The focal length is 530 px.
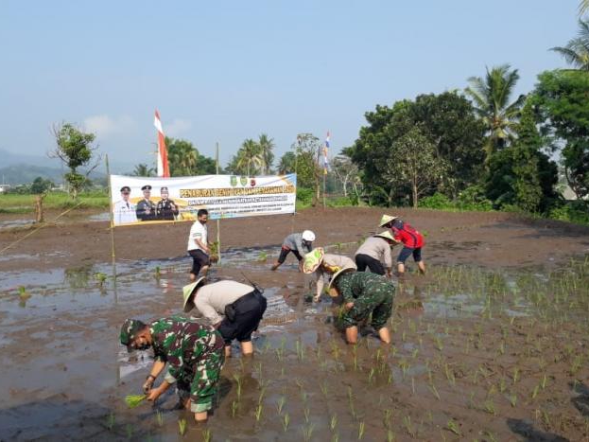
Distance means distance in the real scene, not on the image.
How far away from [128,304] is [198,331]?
4.99 meters

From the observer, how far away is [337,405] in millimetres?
5167

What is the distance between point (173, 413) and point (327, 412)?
4.81ft

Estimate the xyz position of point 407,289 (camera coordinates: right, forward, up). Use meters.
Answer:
(2.17, 10.11, -1.31)

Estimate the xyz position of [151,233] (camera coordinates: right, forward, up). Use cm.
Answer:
(-529, 2010, -46)

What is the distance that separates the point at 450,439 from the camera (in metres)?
4.38

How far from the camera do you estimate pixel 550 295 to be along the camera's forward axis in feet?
30.2

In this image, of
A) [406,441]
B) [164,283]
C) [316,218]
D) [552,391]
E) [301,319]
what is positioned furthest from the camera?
[316,218]

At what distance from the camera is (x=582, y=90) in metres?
22.6

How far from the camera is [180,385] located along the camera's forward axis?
5.18m

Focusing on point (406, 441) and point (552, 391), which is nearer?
point (406, 441)

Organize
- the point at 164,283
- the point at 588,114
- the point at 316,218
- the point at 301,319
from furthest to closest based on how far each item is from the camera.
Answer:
the point at 316,218, the point at 588,114, the point at 164,283, the point at 301,319

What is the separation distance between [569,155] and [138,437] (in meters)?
23.3

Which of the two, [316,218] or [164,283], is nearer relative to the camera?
[164,283]

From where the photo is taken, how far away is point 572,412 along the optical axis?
4.71 metres

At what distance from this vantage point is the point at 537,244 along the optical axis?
1586cm

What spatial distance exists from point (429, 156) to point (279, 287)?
805 inches

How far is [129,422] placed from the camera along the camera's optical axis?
497cm

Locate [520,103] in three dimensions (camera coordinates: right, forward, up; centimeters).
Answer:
(1394, 3200, 724)

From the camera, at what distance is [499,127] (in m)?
32.3

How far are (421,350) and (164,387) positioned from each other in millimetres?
3264

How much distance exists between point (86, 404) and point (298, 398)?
2087 millimetres

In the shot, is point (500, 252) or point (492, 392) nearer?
point (492, 392)
